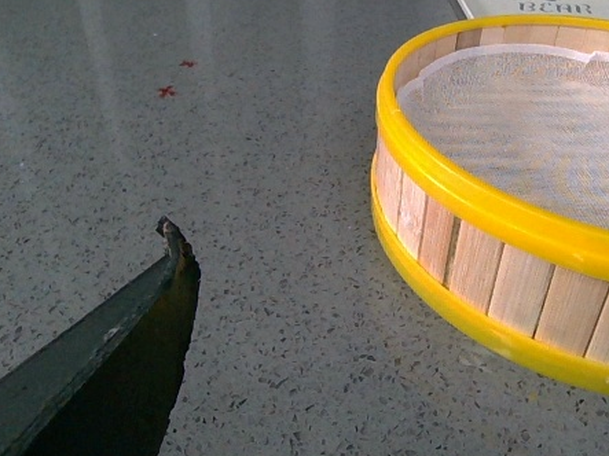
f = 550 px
I can touch the yellow-rimmed wooden steamer basket at <546, 286> with my fingertips by moving 5.0 centimetres to the right, 6.3 centimetres down and 6.0 centimetres forward.
